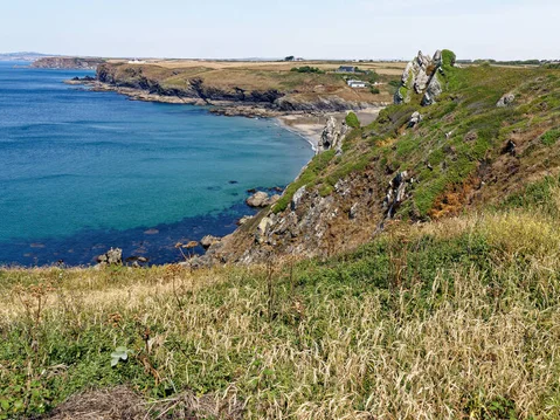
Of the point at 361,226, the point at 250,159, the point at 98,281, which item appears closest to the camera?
the point at 98,281

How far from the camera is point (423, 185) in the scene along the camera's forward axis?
20033 mm

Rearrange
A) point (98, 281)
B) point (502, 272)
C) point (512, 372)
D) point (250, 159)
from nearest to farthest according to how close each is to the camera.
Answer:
point (512, 372) < point (502, 272) < point (98, 281) < point (250, 159)

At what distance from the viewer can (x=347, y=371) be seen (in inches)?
218

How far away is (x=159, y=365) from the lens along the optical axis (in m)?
6.15

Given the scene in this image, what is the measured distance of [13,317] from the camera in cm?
855

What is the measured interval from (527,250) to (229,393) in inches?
247

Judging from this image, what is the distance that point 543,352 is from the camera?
5.48 meters

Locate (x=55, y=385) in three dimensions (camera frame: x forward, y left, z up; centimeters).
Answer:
(574, 300, -235)

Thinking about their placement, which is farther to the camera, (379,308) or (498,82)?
(498,82)

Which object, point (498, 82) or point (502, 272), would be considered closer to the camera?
point (502, 272)

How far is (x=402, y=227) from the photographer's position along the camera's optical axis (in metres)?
10.2

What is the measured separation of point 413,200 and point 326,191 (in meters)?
8.37

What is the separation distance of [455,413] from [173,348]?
4.09 metres

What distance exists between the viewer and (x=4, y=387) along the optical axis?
5.71 metres

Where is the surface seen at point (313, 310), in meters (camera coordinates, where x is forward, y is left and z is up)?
(7.67, -0.62, -1.84)

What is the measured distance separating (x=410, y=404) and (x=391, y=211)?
17288mm

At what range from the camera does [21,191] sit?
5201 cm

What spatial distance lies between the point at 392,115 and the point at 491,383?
3684 cm

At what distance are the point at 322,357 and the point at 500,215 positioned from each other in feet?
24.8

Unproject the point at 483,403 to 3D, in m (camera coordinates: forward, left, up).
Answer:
(4.93, -2.42, -2.29)

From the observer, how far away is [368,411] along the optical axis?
5.00 m

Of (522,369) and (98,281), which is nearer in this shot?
(522,369)
